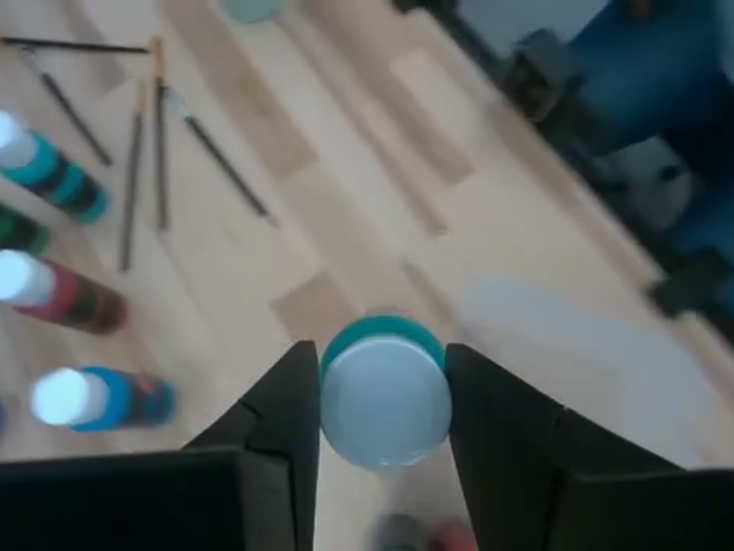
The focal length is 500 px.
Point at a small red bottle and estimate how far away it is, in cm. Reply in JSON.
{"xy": [52, 296], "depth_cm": 27.0}
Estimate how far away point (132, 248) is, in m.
0.356
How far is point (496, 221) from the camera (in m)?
0.347
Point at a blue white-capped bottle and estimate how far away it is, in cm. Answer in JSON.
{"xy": [35, 166], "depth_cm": 29.5}
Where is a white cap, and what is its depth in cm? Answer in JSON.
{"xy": [14, 280], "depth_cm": 25.0}
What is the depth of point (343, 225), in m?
0.352
